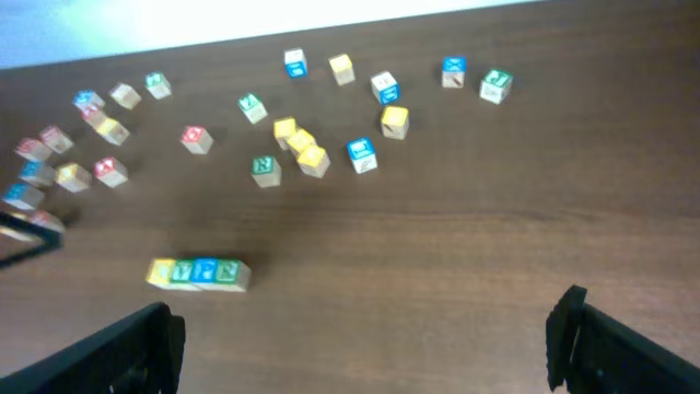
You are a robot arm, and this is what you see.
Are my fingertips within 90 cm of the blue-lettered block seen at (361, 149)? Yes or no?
Yes
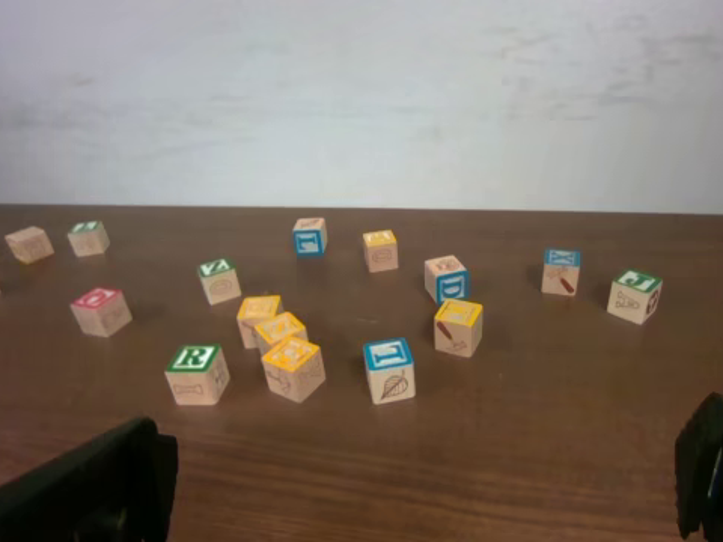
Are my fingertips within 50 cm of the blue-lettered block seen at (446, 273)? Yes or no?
Yes
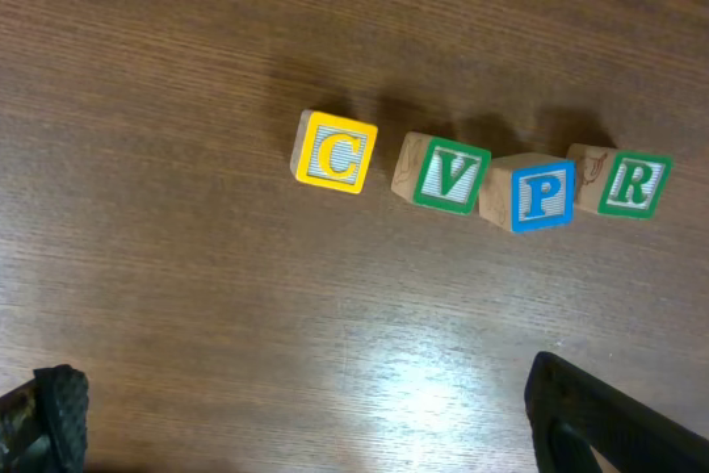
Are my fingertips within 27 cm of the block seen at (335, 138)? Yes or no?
Yes
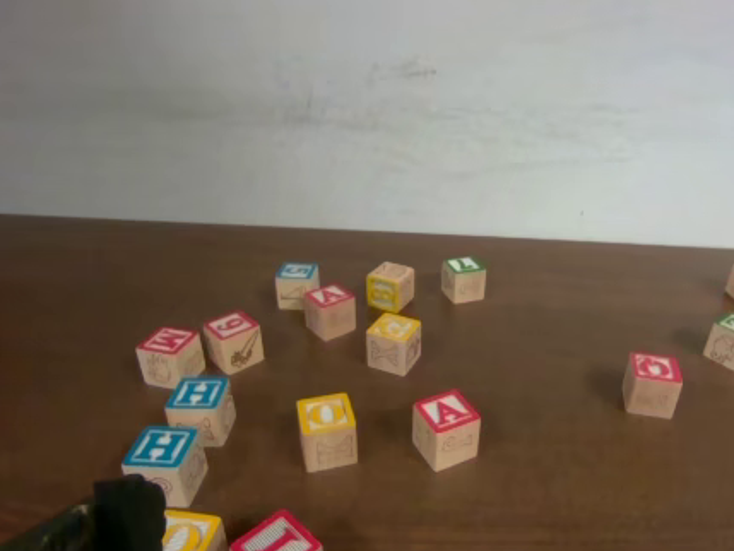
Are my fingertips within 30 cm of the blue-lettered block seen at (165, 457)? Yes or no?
Yes
